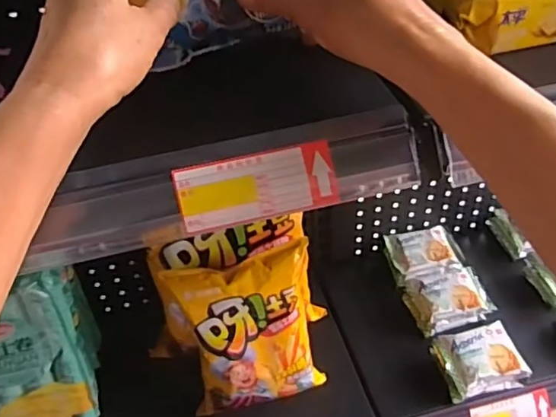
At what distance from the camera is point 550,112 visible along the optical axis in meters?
0.27

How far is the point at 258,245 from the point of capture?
1.996ft

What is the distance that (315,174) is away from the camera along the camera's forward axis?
0.34m

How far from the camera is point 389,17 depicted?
0.30 m

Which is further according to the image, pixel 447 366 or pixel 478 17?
pixel 447 366

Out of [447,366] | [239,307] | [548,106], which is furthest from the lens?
[447,366]

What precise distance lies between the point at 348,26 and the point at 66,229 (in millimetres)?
205

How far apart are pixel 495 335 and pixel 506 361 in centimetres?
3.2

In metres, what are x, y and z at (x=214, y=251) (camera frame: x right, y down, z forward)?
(-0.068, 0.046, 0.600)

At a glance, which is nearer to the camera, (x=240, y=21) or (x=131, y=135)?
(x=240, y=21)

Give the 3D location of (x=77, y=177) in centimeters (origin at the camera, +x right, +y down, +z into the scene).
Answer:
(-11.3, -1.7, 31.5)

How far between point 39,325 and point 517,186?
46.5 centimetres

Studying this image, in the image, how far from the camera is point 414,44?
0.30m

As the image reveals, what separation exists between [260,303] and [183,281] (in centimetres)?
7.9

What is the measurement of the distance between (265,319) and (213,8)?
30.9cm

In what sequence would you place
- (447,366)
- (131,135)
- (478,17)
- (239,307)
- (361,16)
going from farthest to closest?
1. (447,366)
2. (239,307)
3. (131,135)
4. (478,17)
5. (361,16)

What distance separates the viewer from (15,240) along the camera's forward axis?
0.27 m

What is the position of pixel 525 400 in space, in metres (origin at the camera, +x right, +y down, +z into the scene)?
(0.275, 0.214, 0.629)

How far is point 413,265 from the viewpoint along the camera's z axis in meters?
0.73

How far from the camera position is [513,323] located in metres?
0.68

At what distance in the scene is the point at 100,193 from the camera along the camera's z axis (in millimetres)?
326

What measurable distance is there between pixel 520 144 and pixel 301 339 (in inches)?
14.53

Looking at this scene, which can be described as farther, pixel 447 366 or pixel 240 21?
pixel 447 366
